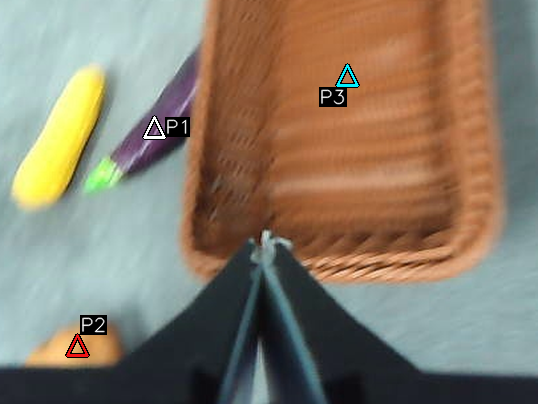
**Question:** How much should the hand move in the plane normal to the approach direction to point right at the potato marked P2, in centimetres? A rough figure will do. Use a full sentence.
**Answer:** The horizontal and vertical correction to target the potato marked P2 is 14 centimetres left and 22 centimetres down.

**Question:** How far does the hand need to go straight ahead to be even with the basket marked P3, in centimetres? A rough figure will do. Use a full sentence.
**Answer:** Along the tool axis, the basket marked P3 sits beyond the tool tip by 31 centimetres.

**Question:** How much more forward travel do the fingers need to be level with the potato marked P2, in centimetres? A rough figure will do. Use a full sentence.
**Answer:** The approach depth from the fingertips to the potato marked P2 is about 24 centimetres.

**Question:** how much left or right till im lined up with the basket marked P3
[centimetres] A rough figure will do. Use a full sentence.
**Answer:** Taken left-right from the claw, the basket marked P3 is located 5 centimetres right.

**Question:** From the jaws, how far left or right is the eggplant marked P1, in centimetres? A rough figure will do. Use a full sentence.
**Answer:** To be in line with the eggplant marked P1, the fingertips should slide 9 centimetres left.

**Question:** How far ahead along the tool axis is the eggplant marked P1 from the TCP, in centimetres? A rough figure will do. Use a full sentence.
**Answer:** Along where the gripper points, the separation between its tips and the eggplant marked P1 is 35 centimetres.

